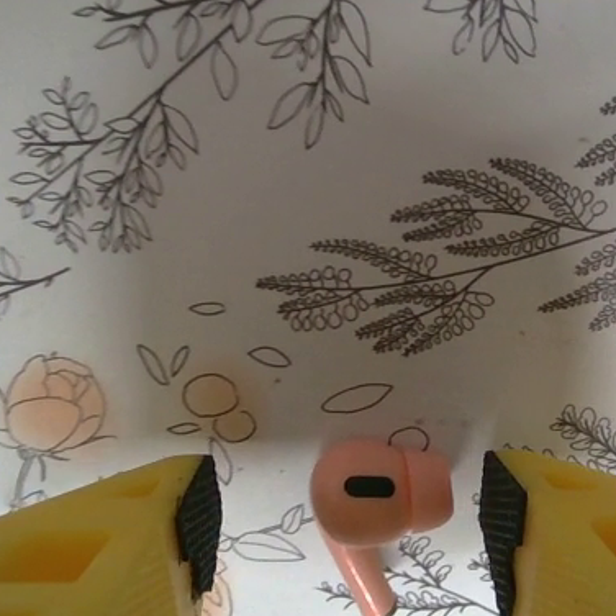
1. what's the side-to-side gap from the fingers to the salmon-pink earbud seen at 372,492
The side offset from the fingertips to the salmon-pink earbud seen at 372,492 works out to 0.3 centimetres right.
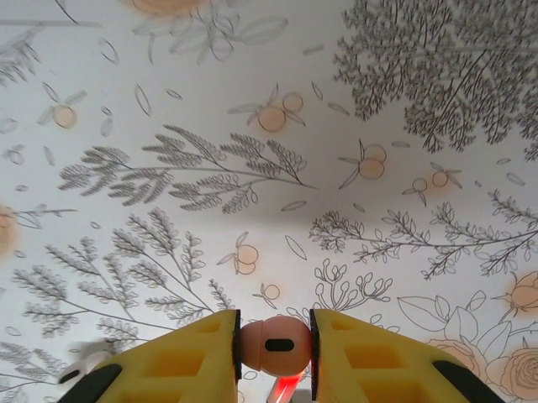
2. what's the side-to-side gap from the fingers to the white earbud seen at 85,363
The side offset from the fingertips to the white earbud seen at 85,363 works out to 8.4 centimetres left.
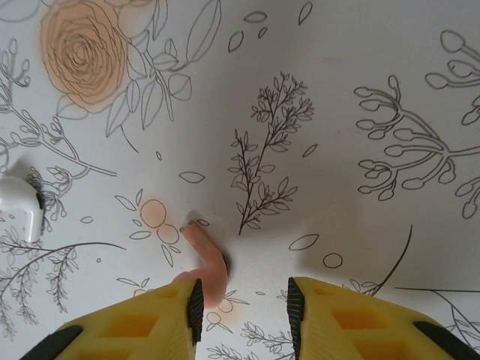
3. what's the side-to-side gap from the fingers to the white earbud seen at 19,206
The side offset from the fingertips to the white earbud seen at 19,206 works out to 9.8 centimetres left.
